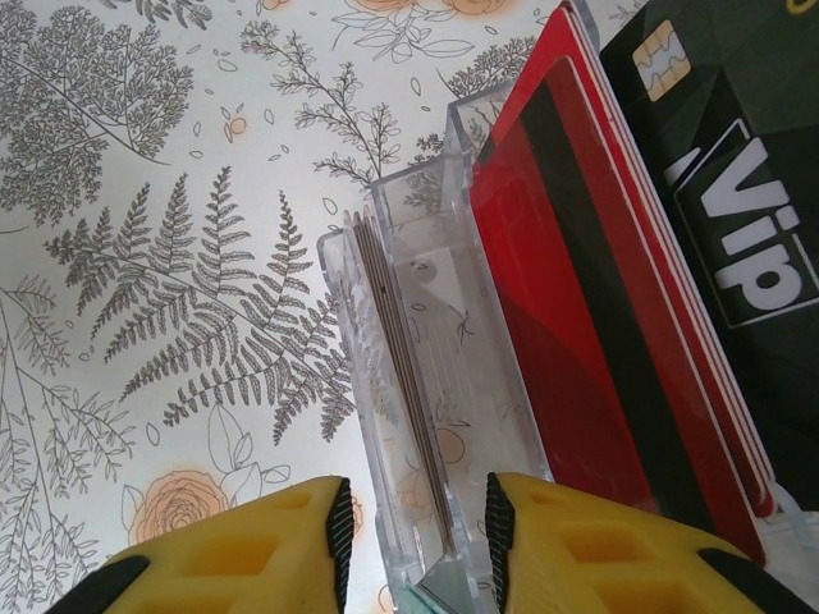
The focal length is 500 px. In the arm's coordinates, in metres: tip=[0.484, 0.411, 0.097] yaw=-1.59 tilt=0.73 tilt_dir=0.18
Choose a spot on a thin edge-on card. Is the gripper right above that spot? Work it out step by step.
Thin edge-on card: at (403, 372)
Where the gripper would land: (435, 487)
Offset right in the picture ~ -0.006 m
Offset up in the picture ~ 0.026 m
Picture right, in the arm's axes = (cos(yaw), sin(yaw)) = (cos(-1.59), sin(-1.59)) = (-0.019, -1.000)
Picture up, in the arm's axes = (-sin(yaw), cos(yaw)) = (1.000, -0.019)
Move = offset right * picture right + offset up * picture up = -0.006 * (-0.019, -1.000) + 0.026 * (1.000, -0.019) = (0.026, 0.006) m
New position = tip + move = (0.484, 0.411) + (0.026, 0.006) = (0.510, 0.417) m
Length of the move = sqrt(0.026**2 + 0.006**2) = 0.027 m
Lined up (within 0.02 m)? 0.027 >= 0.02, so no
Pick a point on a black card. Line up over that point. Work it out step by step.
Black card: at (737, 218)
Where the gripper would land: (435, 487)
Offset right in the picture ~ 0.055 m
Offset up in the picture ~ 0.042 m
Picture right, in the arm's axes = (cos(yaw), sin(yaw)) = (cos(-1.59), sin(-1.59)) = (-0.019, -1.000)
Picture up, in the arm's axes = (-sin(yaw), cos(yaw)) = (1.000, -0.019)
Move = offset right * picture right + offset up * picture up = 0.055 * (-0.019, -1.000) + 0.042 * (1.000, -0.019) = (0.041, -0.056) m
New position = tip + move = (0.484, 0.411) + (0.041, -0.056) = (0.525, 0.355) m
Length of the move = sqrt(0.041**2 + (-0.056)**2) = 0.069 m
Lined up already (within 0.02 m)? 0.069 >= 0.02, so no
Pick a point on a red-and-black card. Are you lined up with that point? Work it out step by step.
Red-and-black card: at (577, 307)
Where the gripper would land: (435, 487)
Offset right in the picture ~ 0.031 m
Offset up in the picture ~ 0.034 m
Picture right, in the arm's axes = (cos(yaw), sin(yaw)) = (cos(-1.59), sin(-1.59)) = (-0.019, -1.000)
Picture up, in the arm's axes = (-sin(yaw), cos(yaw)) = (1.000, -0.019)
Move = offset right * picture right + offset up * picture up = 0.031 * (-0.019, -1.000) + 0.034 * (1.000, -0.019) = (0.033, -0.032) m
New position = tip + move = (0.484, 0.411) + (0.033, -0.032) = (0.517, 0.379) m
Length of the move = sqrt(0.033**2 + (-0.032)**2) = 0.046 m
Lined up (within 0.02 m)? 0.046 >= 0.02, so no
